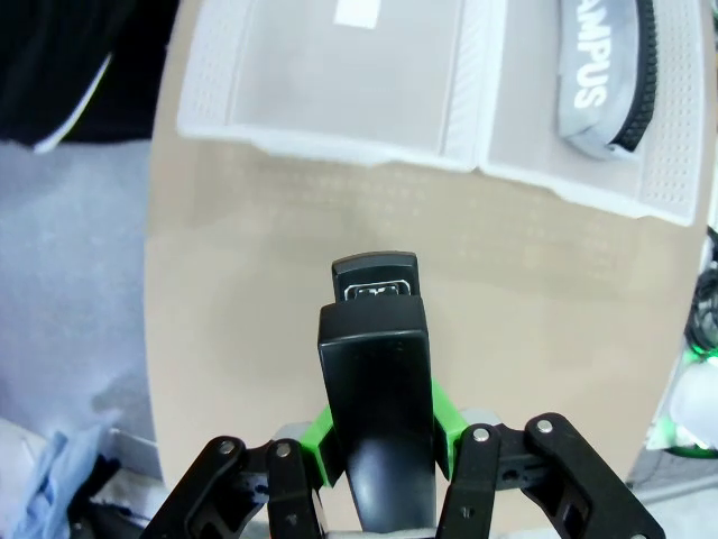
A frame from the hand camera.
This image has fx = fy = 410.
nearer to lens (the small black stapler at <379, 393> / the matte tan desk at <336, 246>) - The small black stapler
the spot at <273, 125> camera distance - 326 mm
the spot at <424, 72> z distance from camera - 318 mm
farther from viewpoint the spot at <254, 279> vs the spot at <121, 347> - The spot at <121, 347>
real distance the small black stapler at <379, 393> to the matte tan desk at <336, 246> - 246 mm
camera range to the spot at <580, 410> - 393 mm
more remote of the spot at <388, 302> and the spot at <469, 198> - The spot at <469, 198>
